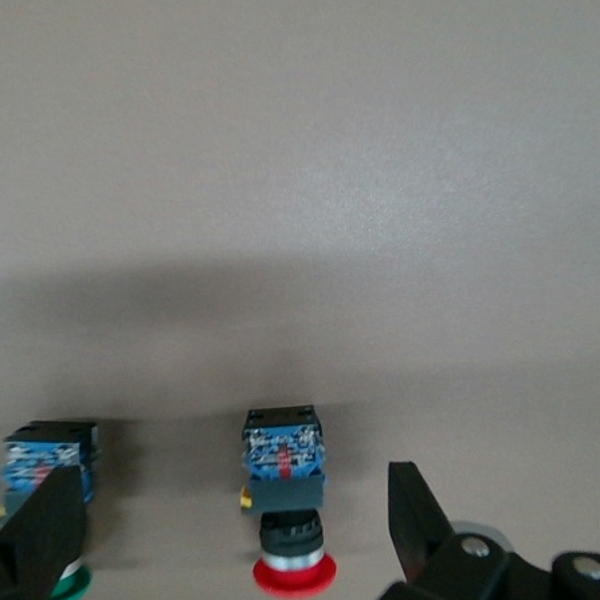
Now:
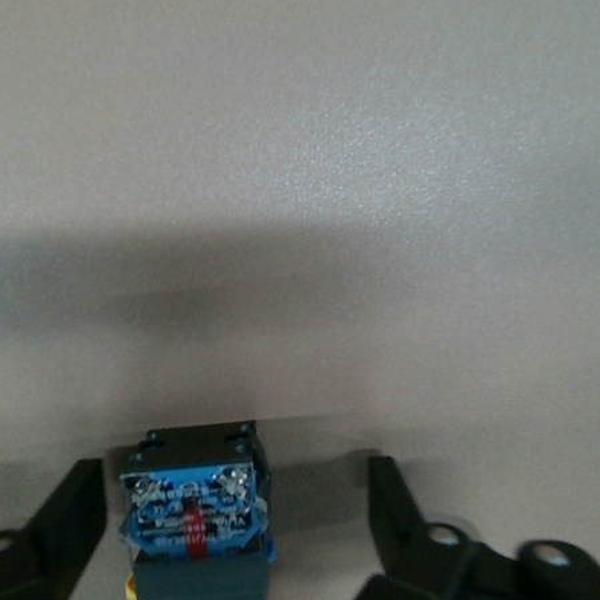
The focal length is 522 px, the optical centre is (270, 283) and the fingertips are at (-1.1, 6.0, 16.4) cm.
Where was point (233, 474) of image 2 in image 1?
[306, 431]
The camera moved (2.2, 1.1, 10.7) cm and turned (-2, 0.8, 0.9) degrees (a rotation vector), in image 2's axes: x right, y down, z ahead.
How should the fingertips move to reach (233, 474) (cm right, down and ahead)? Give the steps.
In image 1: (306, 431)
Lens distortion: small
Without the rotation = (306, 431) rotated by (2, -0.8, -0.9) degrees = (301, 411)
Shift in x = 301 - 233 = 68 px
Pixels from centre = 301 - 270 = 31 px
Depth = (focal length * move right - pixels from centre * move ahead) / shift = (522 * 2.2 - 31 * 10.7) / 68 = (1148.4 - 331.7) / 68 = 816.7 / 68 = 12.0 cm
Right of the camera = (x - centre x) * depth / focal length = (233 - 270) * 12.0 / 522 = -0.9 cm
Down from the camera = (y - centre y) * depth / focal length = (474 - 283) * 12.0 / 522 = 4.4 cm
Offset = (right, down, depth) - fingertips = (-0.9, 4.4, 12.0) - (-1.1, 6.0, 16.4) = (0.2, -1.6, -4.4) cm
Between the fingers? no
